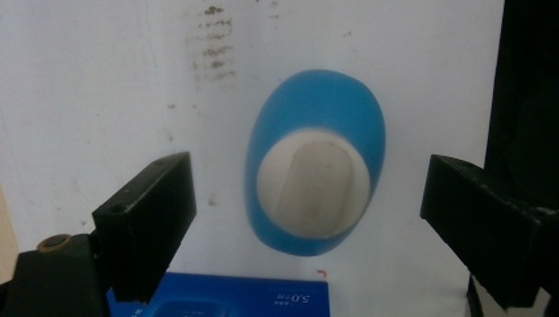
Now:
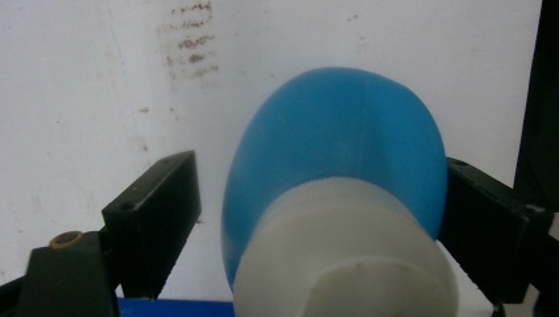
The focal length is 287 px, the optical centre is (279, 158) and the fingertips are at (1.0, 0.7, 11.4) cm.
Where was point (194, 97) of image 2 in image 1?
[214, 96]
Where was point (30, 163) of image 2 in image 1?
[72, 149]
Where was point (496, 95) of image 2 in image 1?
[465, 102]
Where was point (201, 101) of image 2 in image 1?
[219, 100]
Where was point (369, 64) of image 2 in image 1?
[360, 72]
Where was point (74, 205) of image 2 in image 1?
[106, 187]
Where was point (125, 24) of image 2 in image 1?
[160, 35]
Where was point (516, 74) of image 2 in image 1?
[481, 84]
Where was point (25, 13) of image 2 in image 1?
[79, 25]
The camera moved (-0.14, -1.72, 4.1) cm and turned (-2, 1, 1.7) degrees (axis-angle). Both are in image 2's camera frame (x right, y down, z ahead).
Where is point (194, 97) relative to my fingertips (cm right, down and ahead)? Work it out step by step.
Same point in image 1: (214, 96)
Lens distortion: small
Without the rotation = (214, 96) rotated by (2, -1, -1.7) degrees = (206, 87)
Parallax in x = 206 - 194 = 12 px
Pixels from centre = 206 - 279 = -73 px
Depth = (focal length × move right - pixels from centre × move ahead) / parallax = (287 × (-0.14) - (-73) × 4.1) / 12 = (-40.18 - (-299.3)) / 12 = 259.12 / 12 = 21.6 cm
Right of the camera = (x - centre x) × depth / focal length = (194 - 279) × 21.6 / 287 = -6.4 cm
Down from the camera = (y - centre y) × depth / focal length = (97 - 158) × 21.6 / 287 = -4.6 cm
Offset = (right, down, depth) - fingertips = (-6.4, -4.6, 21.6) - (1.0, 0.7, 11.4) = (-7.4, -5.3, 10.2) cm
Between the fingers? no
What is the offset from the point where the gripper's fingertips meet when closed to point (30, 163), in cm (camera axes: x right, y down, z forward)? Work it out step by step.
Same point in image 1: (72, 149)
Lens distortion: small
Without the rotation = (72, 149) rotated by (2, -1, -1.7) degrees = (64, 145)
Parallax in x = 64 - 30 = 34 px
Pixels from centre = 64 - 279 = -215 px
Depth = (focal length × move right - pixels from centre × move ahead) / parallax = (287 × (-0.14) - (-215) × 4.1) / 34 = (-40.18 - (-881.5)) / 34 = 841.32 / 34 = 24.7 cm
Right of the camera ≈ -21.7 cm
Down from the camera ≈ 0.4 cm
Offset = (right, down, depth) - fingertips = (-21.7, 0.4, 24.7) - (1.0, 0.7, 11.4) = (-22.7, -0.3, 13.3) cm
Between the fingers? no
